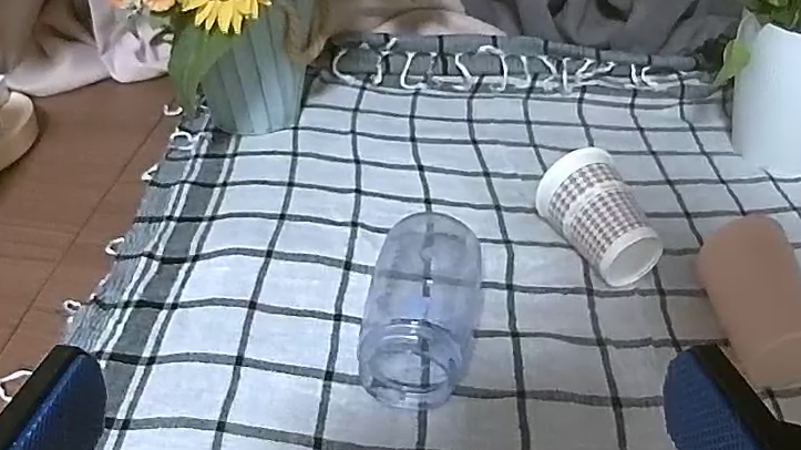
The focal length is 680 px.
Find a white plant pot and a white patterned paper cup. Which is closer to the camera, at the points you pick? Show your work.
White plant pot: at (798, 93), depth ≈ 56.8 cm
White patterned paper cup: at (598, 215), depth ≈ 48.2 cm
Comparison: 48.2 < 56.8
Closer: white patterned paper cup
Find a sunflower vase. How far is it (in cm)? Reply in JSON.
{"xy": [255, 71], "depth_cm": 64.9}
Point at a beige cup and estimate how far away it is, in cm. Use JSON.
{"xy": [764, 298], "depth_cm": 39.3}
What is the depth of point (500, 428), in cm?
37.9
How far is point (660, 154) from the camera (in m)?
0.651
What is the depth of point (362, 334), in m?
0.445
